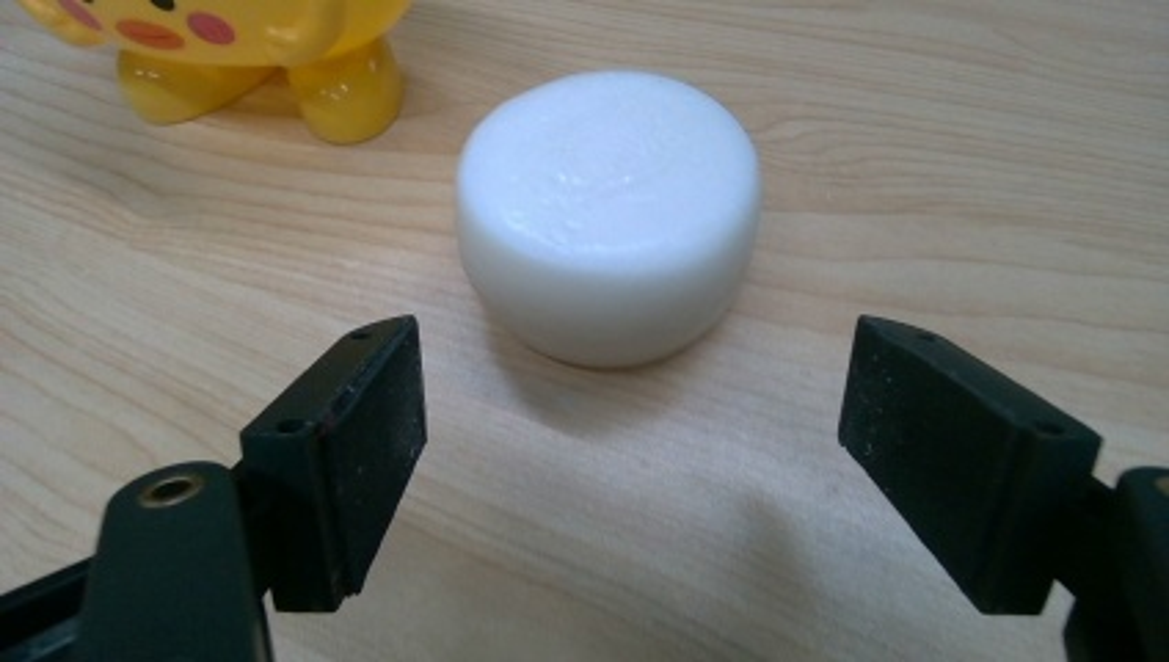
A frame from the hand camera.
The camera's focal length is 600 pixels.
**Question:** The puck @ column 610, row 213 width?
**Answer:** 5.9 centimeters

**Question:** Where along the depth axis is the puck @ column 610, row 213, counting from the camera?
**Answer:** 11.2 centimeters

